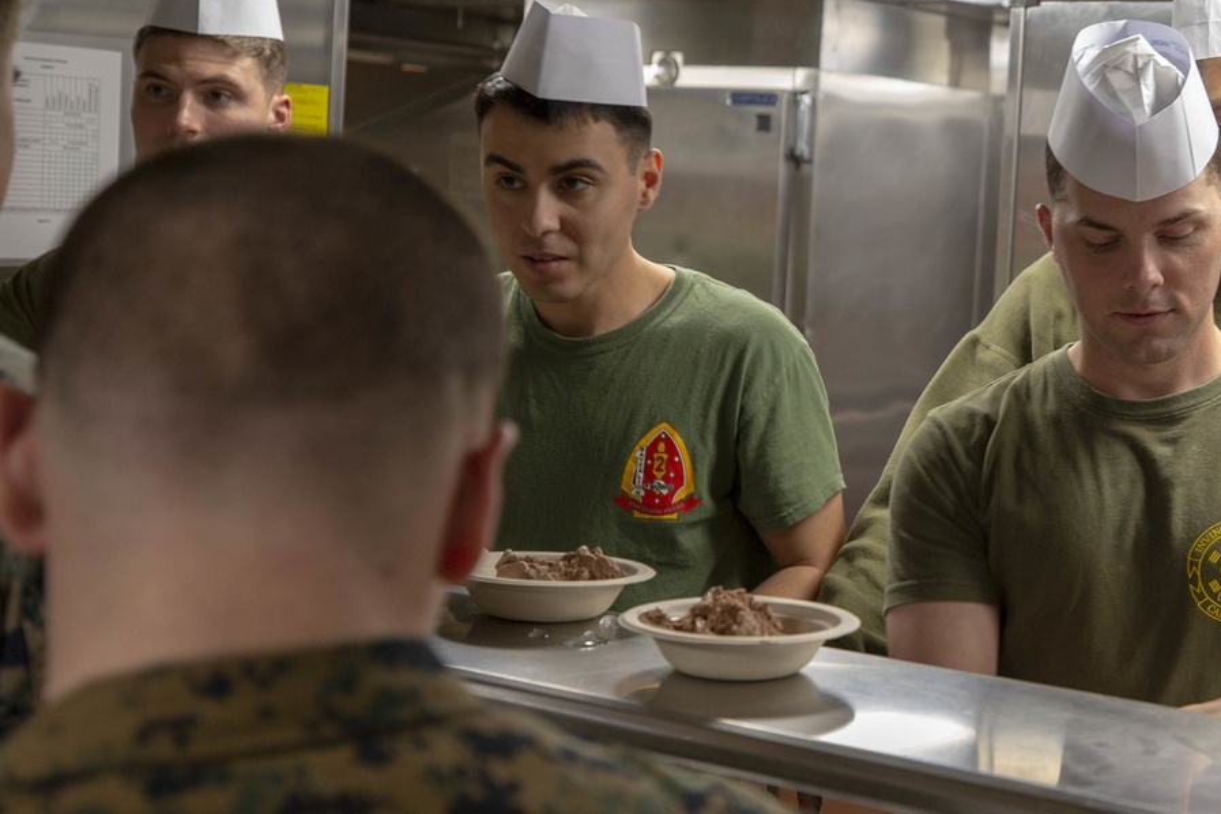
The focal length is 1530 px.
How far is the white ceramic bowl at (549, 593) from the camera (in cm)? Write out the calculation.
Opposite edges: (468, 578), (654, 576)
True span ~ 18.0 cm
Span in pixels = sqrt((654 - 468)**2 + (578 - 576)**2) = 186 px
Distance from the camera = focal length * true span / span in pixels = 1530 * 18.0 / 186 = 148.1 cm
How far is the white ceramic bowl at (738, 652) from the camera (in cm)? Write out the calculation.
Opposite edges: (620, 625), (860, 625)
True span ~ 20.0 cm
Span in pixels = 860 - 620 = 240 px
Distance from the camera = focal length * true span / span in pixels = 1530 * 20.0 / 240 = 127.5 cm
